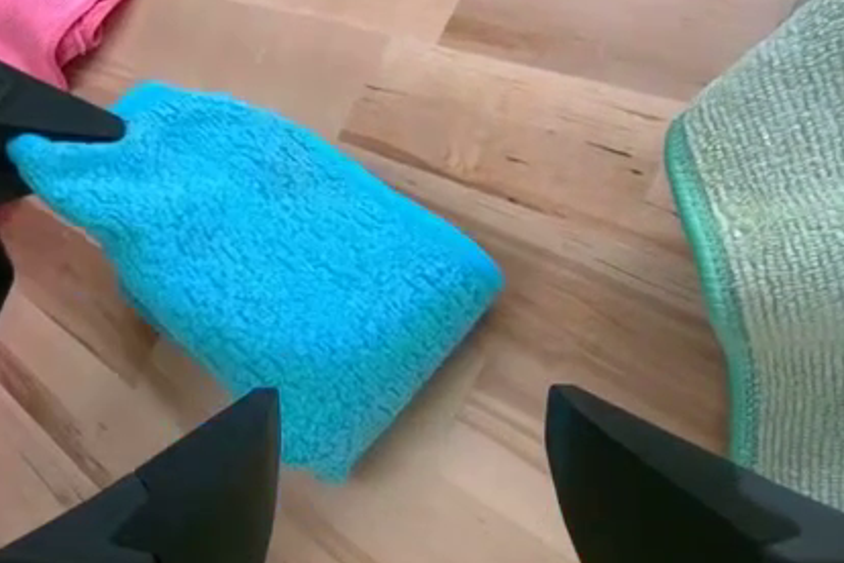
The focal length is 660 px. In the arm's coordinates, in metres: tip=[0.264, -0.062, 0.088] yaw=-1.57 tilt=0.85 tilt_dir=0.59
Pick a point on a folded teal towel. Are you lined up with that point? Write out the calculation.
Folded teal towel: pixel (278, 270)
Spot straight below the gripper: (583, 458)
Gap right in the picture ≈ -0.065 m
Gap up in the picture ≈ 0.052 m
Picture right, in the arm's axes = (cos(yaw), sin(yaw)) = (cos(-1.57), sin(-1.57)) = (0.001, -1.000)
Picture up, in the arm's axes = (-sin(yaw), cos(yaw)) = (1.000, 0.001)
Move = gap right × picture right + gap up × picture up = -0.065 × (0.001, -1.000) + 0.052 × (1.000, 0.001) = (0.052, 0.065) m
Target = tip + move = (0.264, -0.062) + (0.052, 0.065) = (0.316, 0.003) m
Distance to move = √(0.052² + 0.065²) = 0.083 m
Lined up (within 0.02 m)? 0.083 ≥ 0.02, so no
